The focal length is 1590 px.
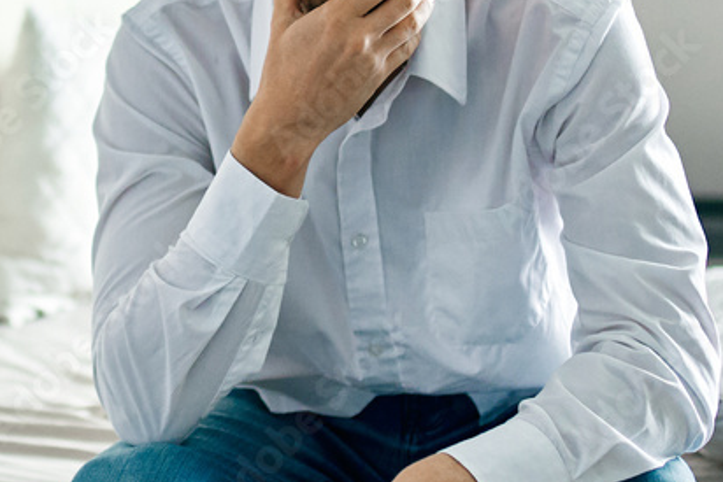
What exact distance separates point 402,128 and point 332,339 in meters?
0.19

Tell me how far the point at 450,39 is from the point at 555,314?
257 mm

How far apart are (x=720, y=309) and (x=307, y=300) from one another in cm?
54

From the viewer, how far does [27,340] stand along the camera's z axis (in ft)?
6.66

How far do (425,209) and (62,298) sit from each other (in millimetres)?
1014

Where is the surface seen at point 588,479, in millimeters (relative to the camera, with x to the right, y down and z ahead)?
(160, 168, 1174)

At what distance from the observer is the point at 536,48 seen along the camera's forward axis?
1.33 metres

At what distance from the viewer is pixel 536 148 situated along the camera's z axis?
4.44 feet

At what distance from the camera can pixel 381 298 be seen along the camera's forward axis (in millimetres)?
1350

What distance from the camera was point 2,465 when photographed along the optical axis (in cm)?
155

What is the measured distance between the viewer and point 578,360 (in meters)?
1.22

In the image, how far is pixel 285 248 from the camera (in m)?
1.25

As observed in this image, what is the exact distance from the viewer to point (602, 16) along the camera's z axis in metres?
1.31

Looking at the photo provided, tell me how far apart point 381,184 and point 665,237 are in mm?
244

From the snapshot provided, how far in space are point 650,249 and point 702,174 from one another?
8.31ft

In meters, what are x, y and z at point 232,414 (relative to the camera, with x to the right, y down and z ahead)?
(-0.11, 0.15, 1.36)

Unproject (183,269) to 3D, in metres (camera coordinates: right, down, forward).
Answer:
(-0.14, 0.02, 1.23)

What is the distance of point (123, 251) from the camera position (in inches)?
52.1
